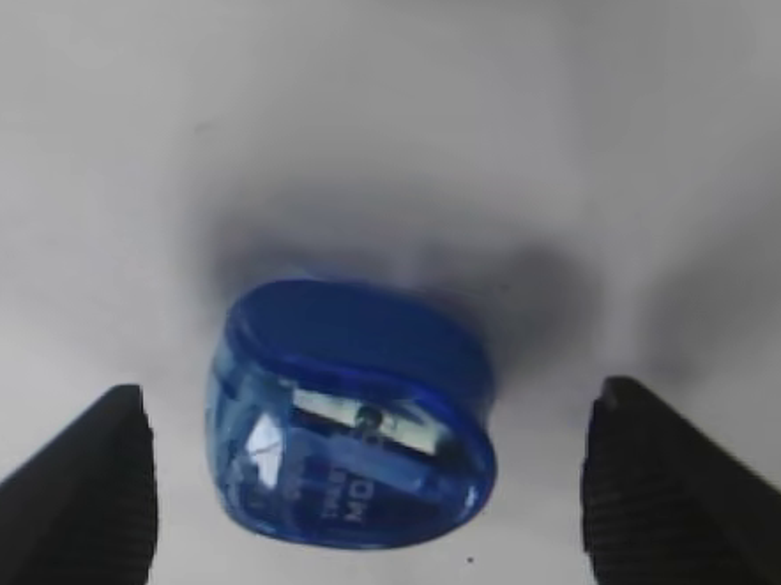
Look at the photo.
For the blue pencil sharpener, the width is 0.04m.
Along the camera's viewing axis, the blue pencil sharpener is 0.11m out.
